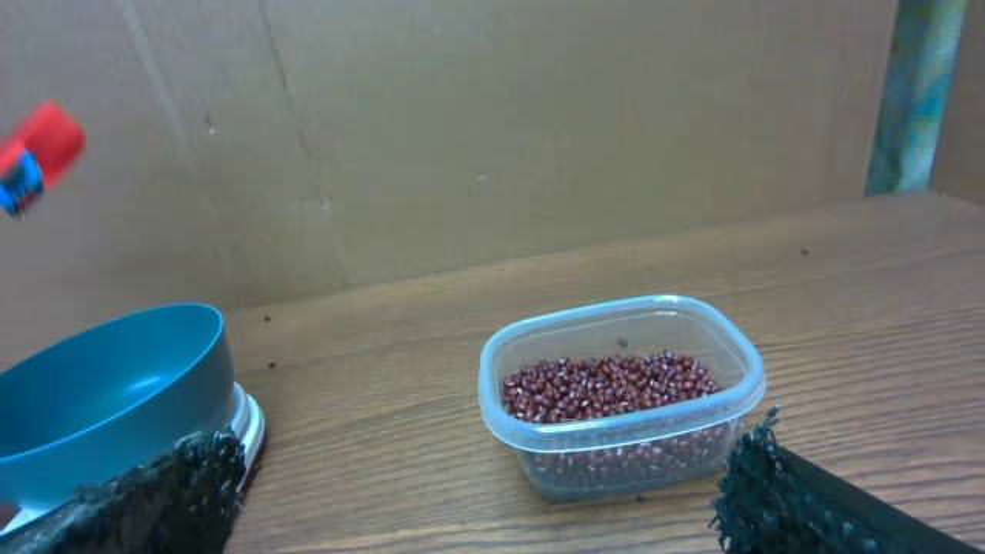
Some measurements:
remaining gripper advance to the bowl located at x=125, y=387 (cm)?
25.2 centimeters
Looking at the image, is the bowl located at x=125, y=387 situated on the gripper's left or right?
left
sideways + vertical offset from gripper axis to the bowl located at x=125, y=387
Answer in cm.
left by 29.5 centimeters, down by 17.8 centimeters
